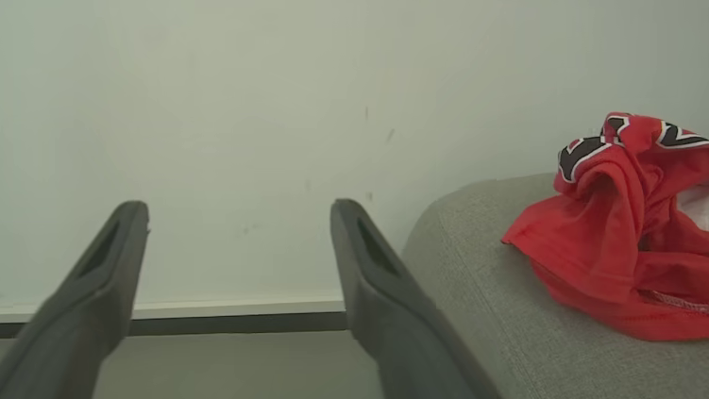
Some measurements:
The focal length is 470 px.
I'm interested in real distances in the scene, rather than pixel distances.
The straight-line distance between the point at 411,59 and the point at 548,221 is 324 millimetres.
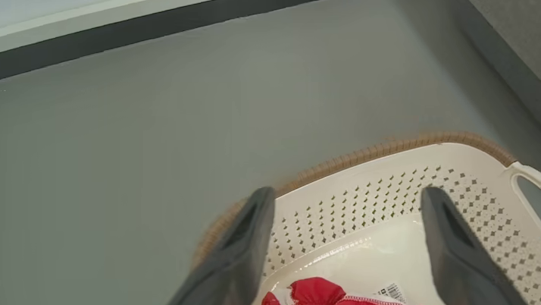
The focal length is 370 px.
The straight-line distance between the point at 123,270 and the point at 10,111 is 267 millimetres.
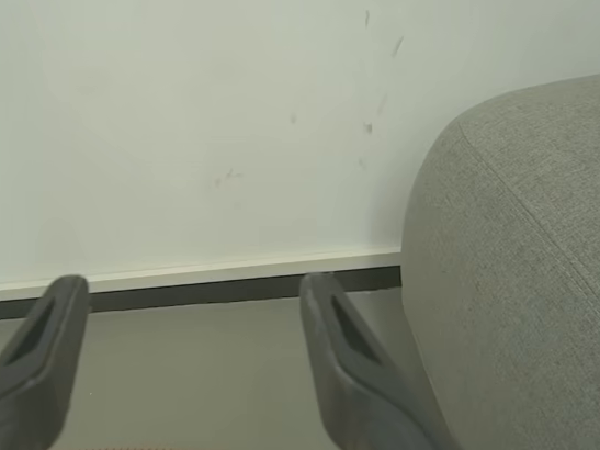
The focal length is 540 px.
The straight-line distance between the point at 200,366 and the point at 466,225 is 414 millimetres.
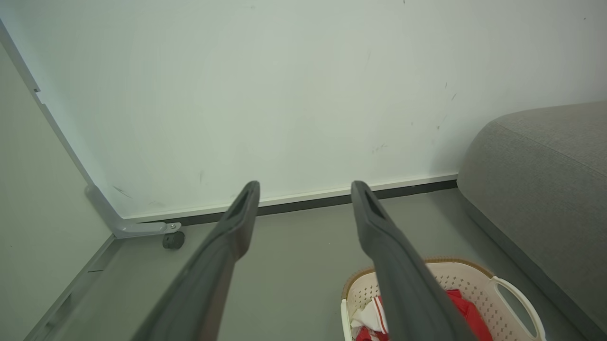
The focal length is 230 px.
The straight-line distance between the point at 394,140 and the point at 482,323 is 501 millimetres.
